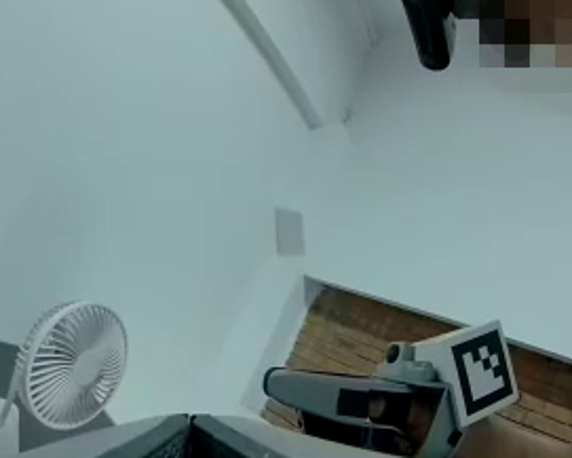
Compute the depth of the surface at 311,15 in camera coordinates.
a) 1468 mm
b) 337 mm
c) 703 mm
a)
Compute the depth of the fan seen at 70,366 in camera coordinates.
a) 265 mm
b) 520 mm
a)
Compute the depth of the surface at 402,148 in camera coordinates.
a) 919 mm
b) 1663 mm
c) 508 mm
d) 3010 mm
b)
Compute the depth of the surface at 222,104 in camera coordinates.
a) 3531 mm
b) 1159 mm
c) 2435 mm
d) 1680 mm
b)
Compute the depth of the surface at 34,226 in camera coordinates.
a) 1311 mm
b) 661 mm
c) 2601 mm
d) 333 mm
b)
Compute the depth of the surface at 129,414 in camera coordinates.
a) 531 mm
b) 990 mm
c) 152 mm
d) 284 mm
b)
